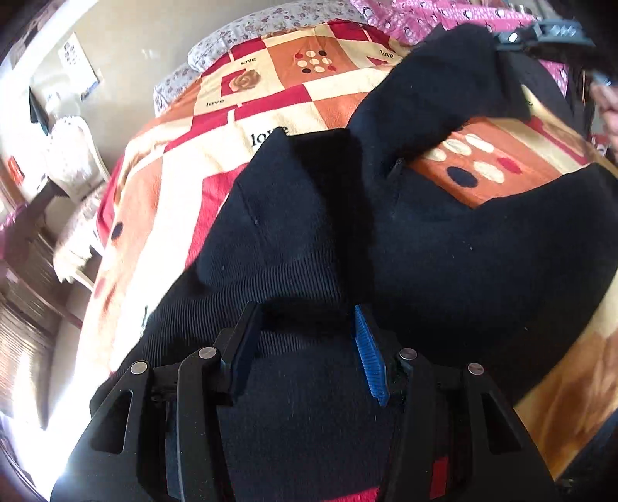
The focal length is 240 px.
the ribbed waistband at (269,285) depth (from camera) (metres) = 0.126
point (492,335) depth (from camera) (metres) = 0.097
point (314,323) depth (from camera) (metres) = 0.119
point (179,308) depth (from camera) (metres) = 0.125
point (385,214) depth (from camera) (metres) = 0.154
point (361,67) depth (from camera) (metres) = 0.572
